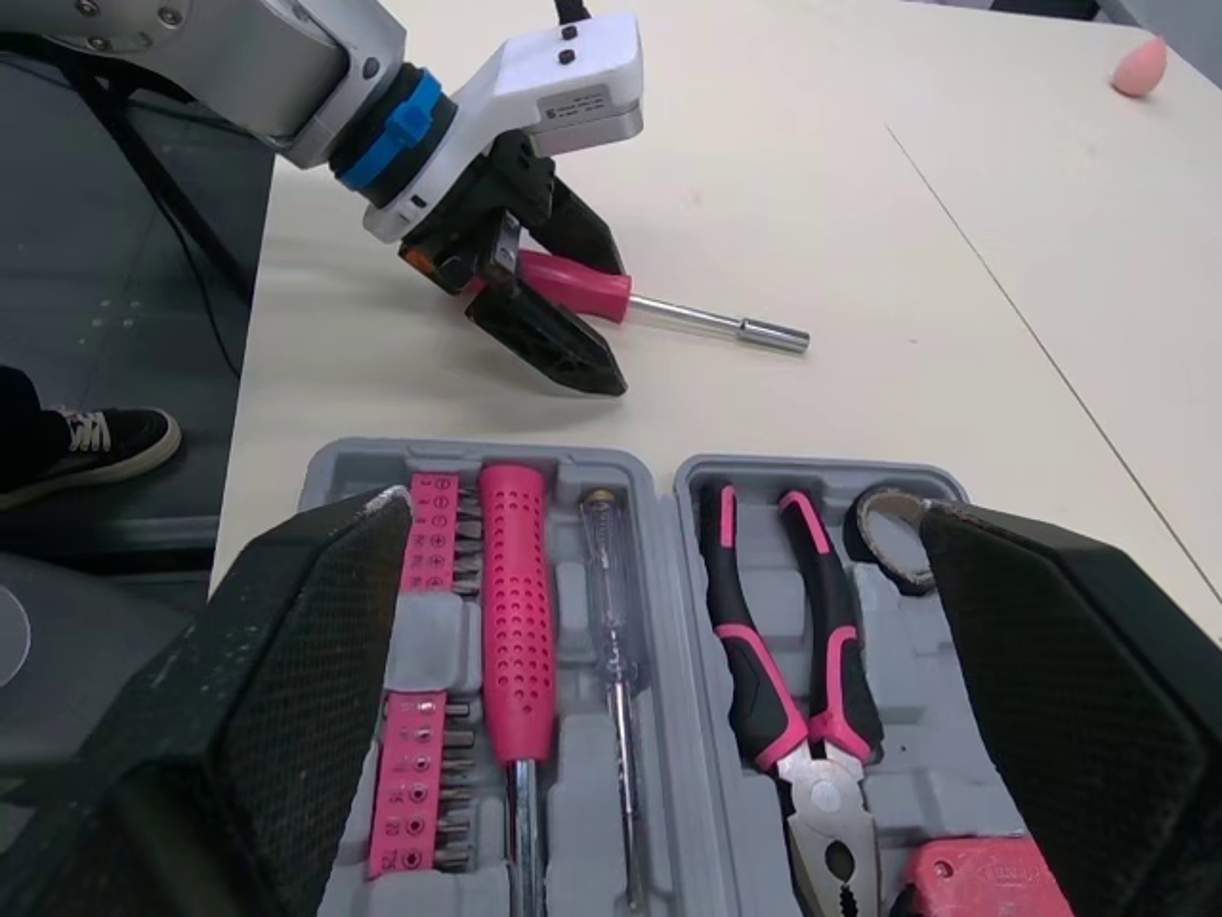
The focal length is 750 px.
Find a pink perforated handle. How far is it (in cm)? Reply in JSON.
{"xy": [520, 658], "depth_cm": 22.4}
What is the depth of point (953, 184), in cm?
48.8
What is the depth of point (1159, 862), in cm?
6.0
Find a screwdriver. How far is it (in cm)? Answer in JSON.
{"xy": [587, 291], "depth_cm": 33.7}
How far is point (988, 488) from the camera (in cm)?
32.5
